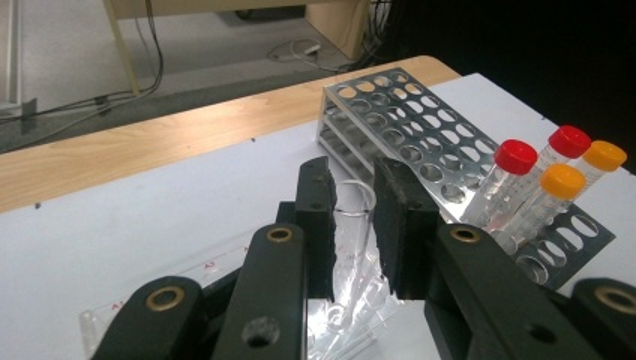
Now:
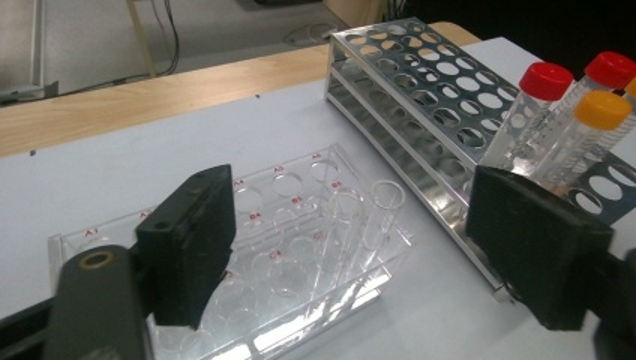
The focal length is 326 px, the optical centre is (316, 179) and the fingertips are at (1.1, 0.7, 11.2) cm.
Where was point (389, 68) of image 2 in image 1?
[377, 122]
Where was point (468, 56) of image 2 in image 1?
[449, 107]
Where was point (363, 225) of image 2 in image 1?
[363, 286]
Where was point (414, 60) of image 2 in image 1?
[400, 113]
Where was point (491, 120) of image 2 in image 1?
[470, 175]
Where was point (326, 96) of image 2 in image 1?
[318, 139]
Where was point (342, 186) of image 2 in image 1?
[344, 249]
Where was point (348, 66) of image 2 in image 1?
[339, 115]
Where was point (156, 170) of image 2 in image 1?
[161, 220]
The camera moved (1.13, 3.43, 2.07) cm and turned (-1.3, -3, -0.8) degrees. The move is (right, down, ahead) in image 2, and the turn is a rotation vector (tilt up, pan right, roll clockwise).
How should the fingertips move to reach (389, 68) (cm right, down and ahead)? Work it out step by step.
Same point in image 1: (377, 122)
Lens distortion: small
Corrected for the turn = (377, 122) rotated by (1.3, 3, 0.8) degrees = (396, 115)
Parallax in y = 115 - 68 = 47 px
Pixels from centre = 115 - 179 = -64 px
Depth = (focal length * move down - pixels from centre * move ahead) / parallax = (326 * 3.43 - (-64) * 2.07) / 47 = (1118.18 - (-132.48)) / 47 = 1250.66 / 47 = 26.6 cm
Right of the camera = (x - centre x) * depth / focal length = (389 - 316) * 26.6 / 326 = 6.0 cm
Down from the camera = (y - centre y) * depth / focal length = (68 - 179) * 26.6 / 326 = -9.1 cm
From the fingertips = (right, down, depth) - fingertips = (6.0, -9.1, 26.6) - (1.1, 0.7, 11.2) = (4.9, -9.8, 15.4) cm
Between the fingers? no
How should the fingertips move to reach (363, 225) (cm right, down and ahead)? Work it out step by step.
Same point in image 1: (363, 286)
Lens distortion: small
Corrected for the turn = (363, 286) rotated by (1.3, 3, 0.8) degrees = (379, 280)
Parallax in y = 280 - 225 = 55 px
Pixels from centre = 280 - 179 = 101 px
Depth = (focal length * move down - pixels from centre * move ahead) / parallax = (326 * 3.43 - 101 * 2.07) / 55 = (1118.18 - 209.07) / 55 = 909.11 / 55 = 16.5 cm
Right of the camera = (x - centre x) * depth / focal length = (363 - 316) * 16.5 / 326 = 2.4 cm
Down from the camera = (y - centre y) * depth / focal length = (225 - 179) * 16.5 / 326 = 2.3 cm
From the fingertips = (right, down, depth) - fingertips = (2.4, 2.3, 16.5) - (1.1, 0.7, 11.2) = (1.3, 1.6, 5.3) cm
Between the fingers? no
